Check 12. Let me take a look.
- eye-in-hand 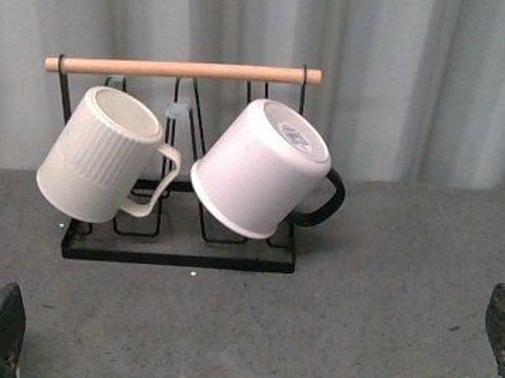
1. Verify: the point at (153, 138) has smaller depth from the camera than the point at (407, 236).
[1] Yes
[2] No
1
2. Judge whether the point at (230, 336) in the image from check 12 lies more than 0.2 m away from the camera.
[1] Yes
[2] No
1
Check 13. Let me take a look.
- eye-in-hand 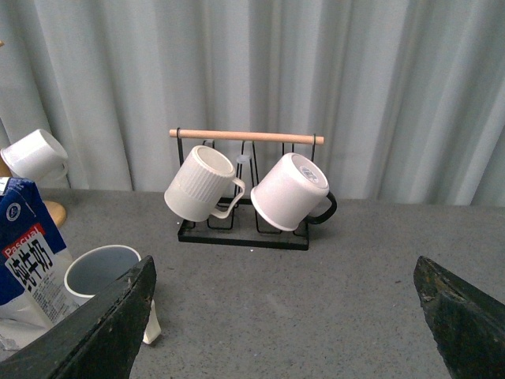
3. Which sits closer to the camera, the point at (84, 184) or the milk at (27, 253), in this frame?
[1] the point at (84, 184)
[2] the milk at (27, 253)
2
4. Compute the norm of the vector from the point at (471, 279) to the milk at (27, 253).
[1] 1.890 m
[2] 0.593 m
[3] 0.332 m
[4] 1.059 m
2
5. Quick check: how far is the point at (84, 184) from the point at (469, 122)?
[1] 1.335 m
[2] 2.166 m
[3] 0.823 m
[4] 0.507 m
3
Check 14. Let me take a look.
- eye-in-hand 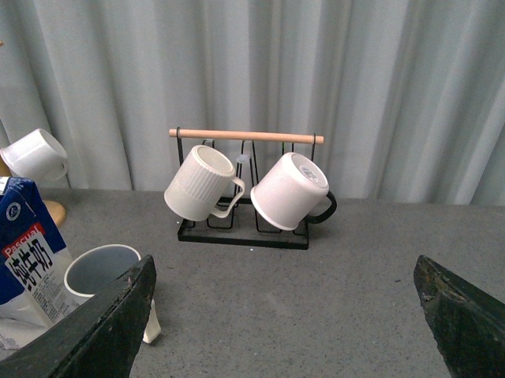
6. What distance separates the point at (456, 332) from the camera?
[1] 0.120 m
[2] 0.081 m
2
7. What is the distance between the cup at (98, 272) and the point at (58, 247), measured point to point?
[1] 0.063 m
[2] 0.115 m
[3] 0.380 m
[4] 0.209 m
1
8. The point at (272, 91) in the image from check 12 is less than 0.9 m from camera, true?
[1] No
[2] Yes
2
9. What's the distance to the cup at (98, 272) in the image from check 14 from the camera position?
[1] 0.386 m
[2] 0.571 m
1
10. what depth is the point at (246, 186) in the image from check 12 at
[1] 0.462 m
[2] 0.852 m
1
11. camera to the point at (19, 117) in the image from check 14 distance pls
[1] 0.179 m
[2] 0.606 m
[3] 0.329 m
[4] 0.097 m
2
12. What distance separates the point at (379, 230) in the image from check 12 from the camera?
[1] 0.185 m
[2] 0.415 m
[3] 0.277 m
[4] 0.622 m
4
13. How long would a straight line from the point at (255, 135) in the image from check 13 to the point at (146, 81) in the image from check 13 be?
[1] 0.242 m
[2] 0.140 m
1
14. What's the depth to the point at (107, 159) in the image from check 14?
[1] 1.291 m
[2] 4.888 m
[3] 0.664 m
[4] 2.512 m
3
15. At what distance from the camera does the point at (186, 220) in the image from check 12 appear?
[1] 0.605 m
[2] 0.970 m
1
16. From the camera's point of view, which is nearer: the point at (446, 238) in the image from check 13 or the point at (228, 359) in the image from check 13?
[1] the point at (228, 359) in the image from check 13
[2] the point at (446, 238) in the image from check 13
1
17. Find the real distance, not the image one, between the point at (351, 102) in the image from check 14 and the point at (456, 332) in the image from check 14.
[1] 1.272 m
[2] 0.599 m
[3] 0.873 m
2
